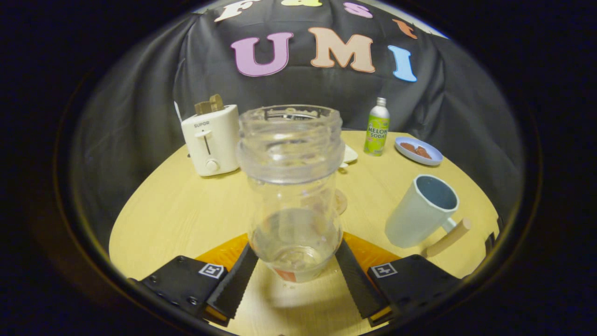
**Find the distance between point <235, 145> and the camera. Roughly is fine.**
32 cm.

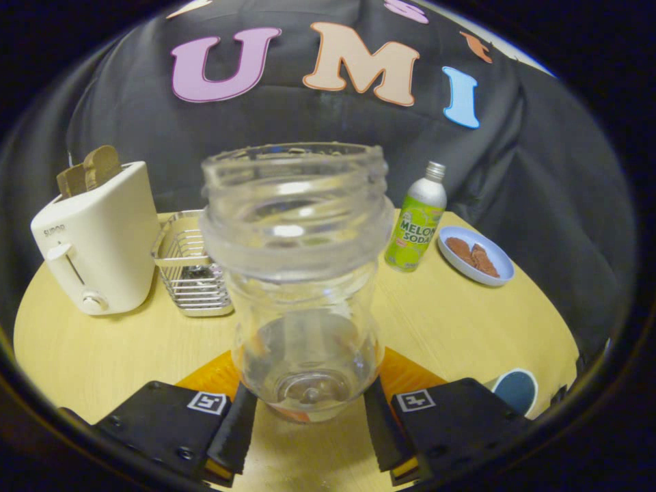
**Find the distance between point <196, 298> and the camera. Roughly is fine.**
20 cm.

